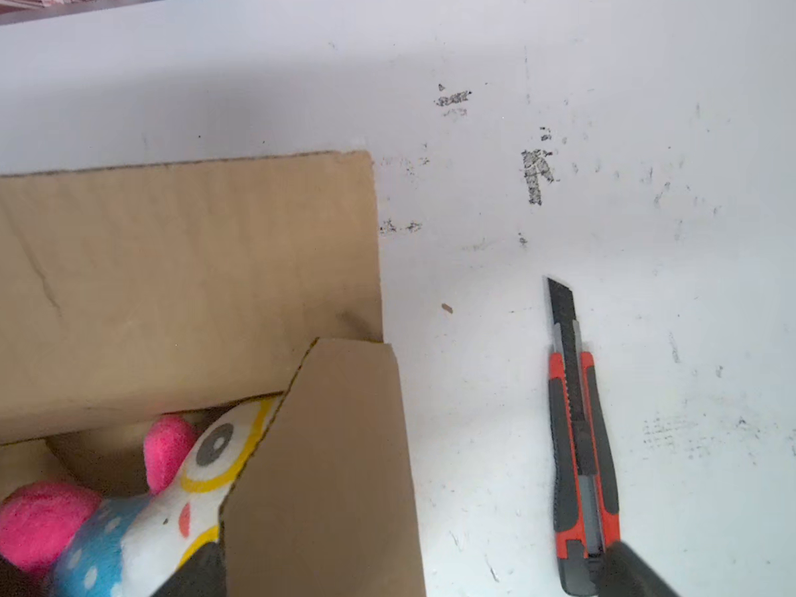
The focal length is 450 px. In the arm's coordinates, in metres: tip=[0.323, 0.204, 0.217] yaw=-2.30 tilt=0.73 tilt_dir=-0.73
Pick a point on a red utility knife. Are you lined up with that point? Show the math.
Red utility knife: at (586, 491)
Spot straight below the gripper: (411, 476)
Gap right in the image ≈ 0.114 m
Gap up in the image ≈ -0.008 m
Image right, in the arm's axes = (cos(yaw), sin(yaw)) = (cos(-2.30), sin(-2.30)) = (-0.666, -0.746)
Image up, in the arm's axes = (-sin(yaw), cos(yaw)) = (0.746, -0.666)
Move = gap right × image right + gap up × image up = 0.114 × (-0.666, -0.746) + (-0.008) × (0.746, -0.666) = (-0.082, -0.080) m
Goal = tip + move = (0.323, 0.204) + (-0.082, -0.080) = (0.241, 0.124) m
Length of the move = √((-0.082)² + (-0.080)²) = 0.115 m
Lined up (within 0.02 m)? 0.115 ≥ 0.02, so no
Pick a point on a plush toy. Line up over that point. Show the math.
Plush toy: at (103, 549)
Spot straight below the gripper: (411, 476)
Gap right in the image ≈ -0.136 m
Gap up in the image ≈ -0.021 m
Image right, in the arm's axes = (cos(yaw), sin(yaw)) = (cos(-2.30), sin(-2.30)) = (-0.666, -0.746)
Image up, in the arm's axes = (-sin(yaw), cos(yaw)) = (0.746, -0.666)
Move = gap right × image right + gap up × image up = -0.136 × (-0.666, -0.746) + (-0.021) × (0.746, -0.666) = (0.075, 0.115) m
Goal = tip + move = (0.323, 0.204) + (0.075, 0.115) = (0.398, 0.319) m
Length of the move = √(0.075² + 0.115²) = 0.137 m
Lined up to begin with (within 0.02 m)? 0.137 ≥ 0.02, so no
